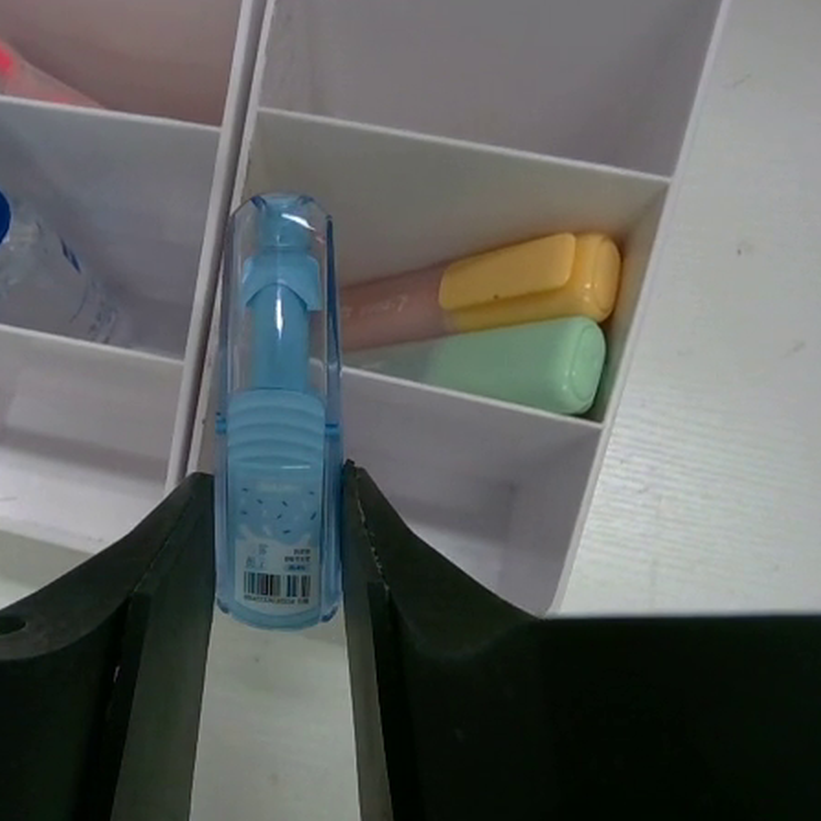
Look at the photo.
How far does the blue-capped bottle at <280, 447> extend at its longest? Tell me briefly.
About 8.1 centimetres, I think.
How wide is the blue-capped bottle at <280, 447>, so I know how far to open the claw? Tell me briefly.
Maybe 2.3 centimetres.
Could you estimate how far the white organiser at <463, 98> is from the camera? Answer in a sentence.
Its depth is about 19.6 centimetres.
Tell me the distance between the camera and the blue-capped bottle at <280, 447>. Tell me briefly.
Looks like 13.3 centimetres.
